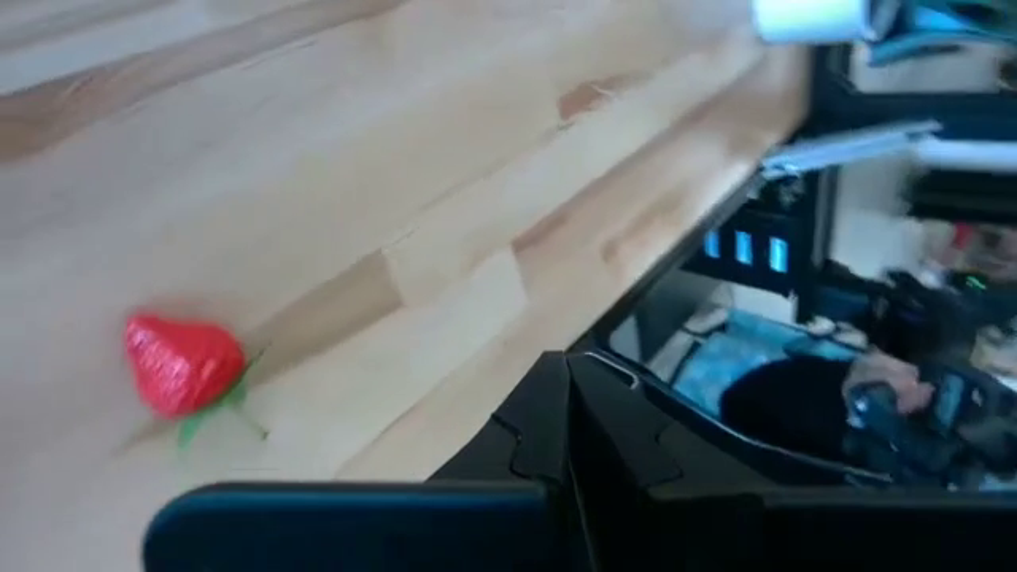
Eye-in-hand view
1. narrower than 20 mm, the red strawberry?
no
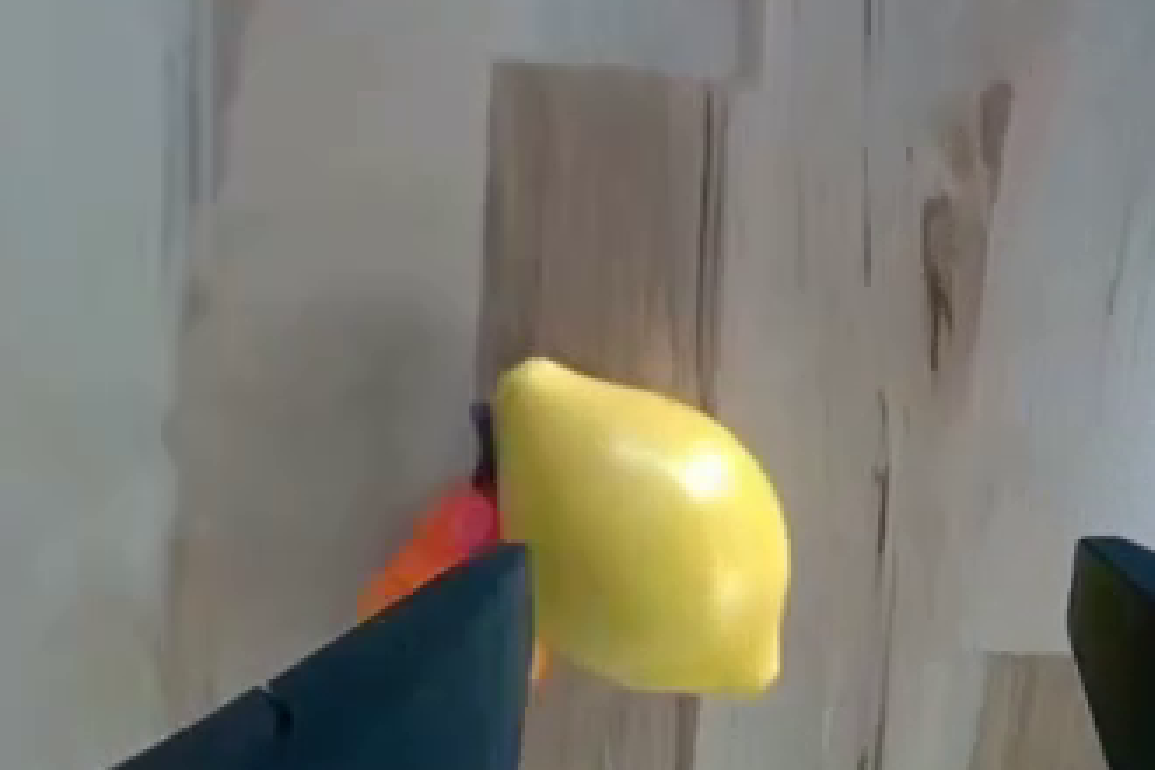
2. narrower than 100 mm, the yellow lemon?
yes
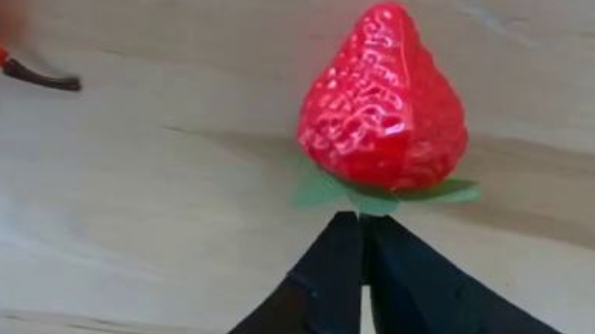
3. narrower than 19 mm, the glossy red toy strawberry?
no
